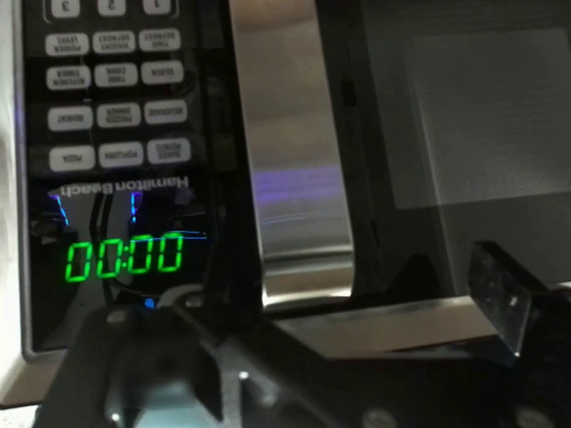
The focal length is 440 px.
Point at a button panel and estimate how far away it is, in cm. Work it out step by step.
Pixel: (118, 113)
Edges: (25, 90), (204, 90)
Apparent span = 204 - 25 = 179 px
Physical span ≈ 7.1 cm
Depth = focal length × physical span / apparent span = 440 × 7.1 / 179 = 17.5 cm
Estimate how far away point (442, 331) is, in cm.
17.7
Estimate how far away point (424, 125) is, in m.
0.191
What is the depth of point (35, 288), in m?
0.162
